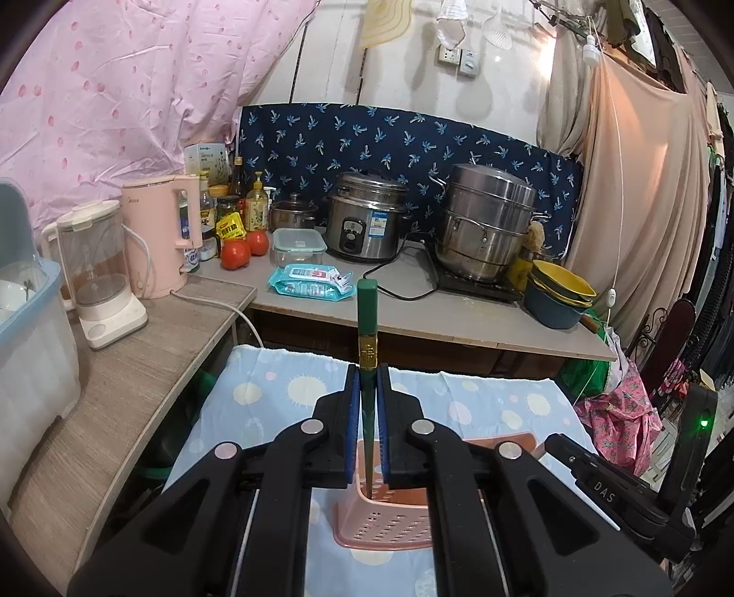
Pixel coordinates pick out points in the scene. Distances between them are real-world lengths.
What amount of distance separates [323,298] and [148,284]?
402 millimetres

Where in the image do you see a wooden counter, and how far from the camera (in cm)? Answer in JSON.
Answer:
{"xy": [138, 368], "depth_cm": 31.7}

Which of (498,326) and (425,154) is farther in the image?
(425,154)

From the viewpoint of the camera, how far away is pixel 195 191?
17.55 inches

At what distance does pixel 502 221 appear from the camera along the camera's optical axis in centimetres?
70.1

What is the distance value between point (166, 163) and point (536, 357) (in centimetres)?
129.5

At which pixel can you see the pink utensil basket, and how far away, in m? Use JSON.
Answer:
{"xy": [389, 528], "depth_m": 0.191}

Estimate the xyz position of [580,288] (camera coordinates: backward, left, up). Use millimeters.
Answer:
(-720, -688, 31)

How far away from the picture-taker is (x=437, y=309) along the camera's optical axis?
2.298ft

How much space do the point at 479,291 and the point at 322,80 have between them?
3.413ft

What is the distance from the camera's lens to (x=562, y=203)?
902 millimetres

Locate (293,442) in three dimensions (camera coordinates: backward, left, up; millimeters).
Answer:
(-66, 20, -39)

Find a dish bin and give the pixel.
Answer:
(28, 331)

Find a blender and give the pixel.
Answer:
[101,276]

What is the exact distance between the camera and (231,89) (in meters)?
0.715

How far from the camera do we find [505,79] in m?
0.849

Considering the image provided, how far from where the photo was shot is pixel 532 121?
92.7cm

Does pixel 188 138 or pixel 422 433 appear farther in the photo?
pixel 188 138

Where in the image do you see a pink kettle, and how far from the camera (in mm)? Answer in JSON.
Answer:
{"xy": [161, 234], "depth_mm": 441}

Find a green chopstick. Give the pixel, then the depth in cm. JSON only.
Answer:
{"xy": [367, 322], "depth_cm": 9.8}

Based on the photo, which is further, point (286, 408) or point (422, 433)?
point (286, 408)

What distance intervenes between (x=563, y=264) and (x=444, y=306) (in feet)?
2.288

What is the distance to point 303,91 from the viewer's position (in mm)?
938
